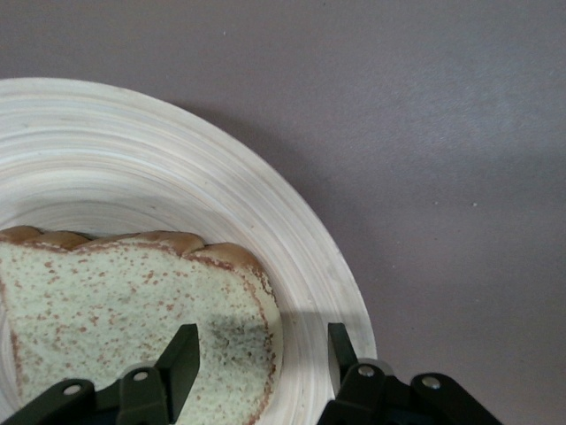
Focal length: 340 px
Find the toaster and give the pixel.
I don't see the toaster anywhere in the frame.
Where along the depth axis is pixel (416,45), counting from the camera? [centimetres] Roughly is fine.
18 cm
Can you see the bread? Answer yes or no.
yes
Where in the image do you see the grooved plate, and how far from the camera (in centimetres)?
(222,196), 15 cm
